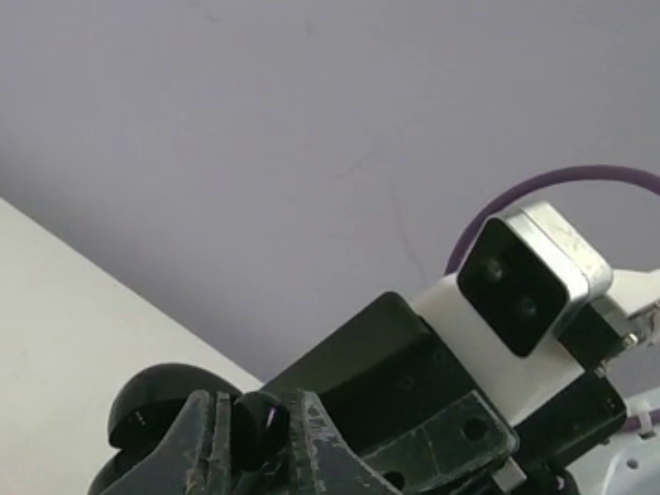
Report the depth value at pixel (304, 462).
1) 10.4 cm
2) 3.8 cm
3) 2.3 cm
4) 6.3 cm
1)

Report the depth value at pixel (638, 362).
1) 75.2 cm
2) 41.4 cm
1)

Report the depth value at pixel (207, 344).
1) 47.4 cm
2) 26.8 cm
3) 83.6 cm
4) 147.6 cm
3)

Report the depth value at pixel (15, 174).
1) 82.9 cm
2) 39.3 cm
1)

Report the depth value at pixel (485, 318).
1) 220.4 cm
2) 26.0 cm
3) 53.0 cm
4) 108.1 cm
2)

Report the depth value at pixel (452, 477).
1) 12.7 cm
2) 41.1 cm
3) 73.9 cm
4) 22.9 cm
4)

